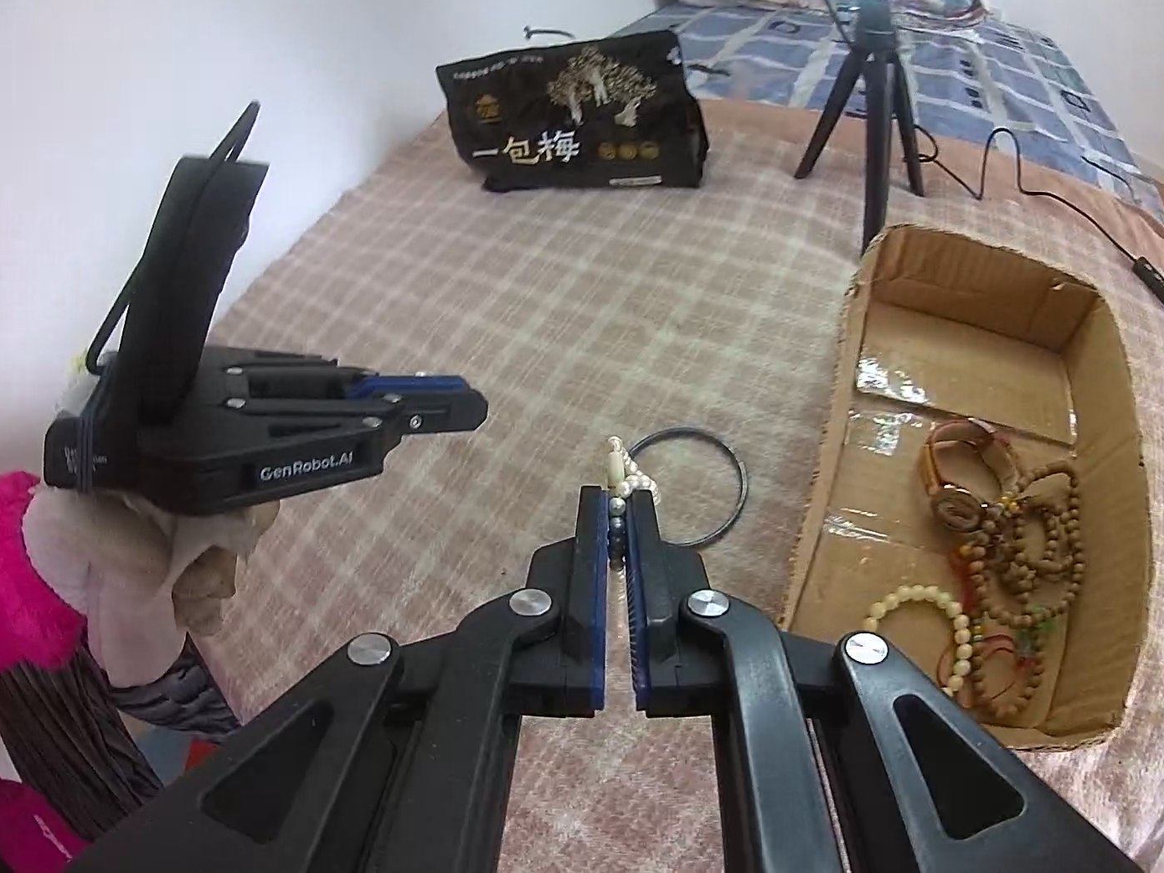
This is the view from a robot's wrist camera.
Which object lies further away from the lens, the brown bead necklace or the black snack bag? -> the black snack bag
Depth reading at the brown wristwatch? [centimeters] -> roughly 20.0 centimetres
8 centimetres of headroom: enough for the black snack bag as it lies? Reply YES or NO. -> NO
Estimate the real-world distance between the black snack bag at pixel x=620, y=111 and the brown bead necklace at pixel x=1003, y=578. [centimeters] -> roughly 43.0 centimetres
